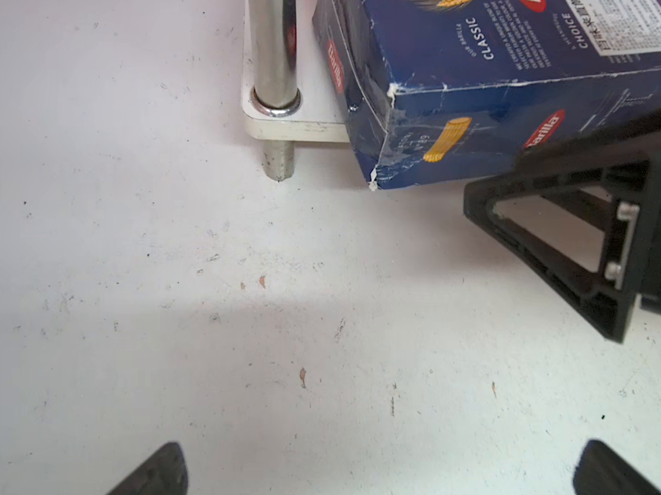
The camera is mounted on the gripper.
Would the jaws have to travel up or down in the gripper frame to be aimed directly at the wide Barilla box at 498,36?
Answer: It's up in the gripper's frame.
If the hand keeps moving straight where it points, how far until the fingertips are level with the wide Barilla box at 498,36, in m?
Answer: Estimated 0.157 m.
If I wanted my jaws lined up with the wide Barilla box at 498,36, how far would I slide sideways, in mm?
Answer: Maybe 60 mm right.
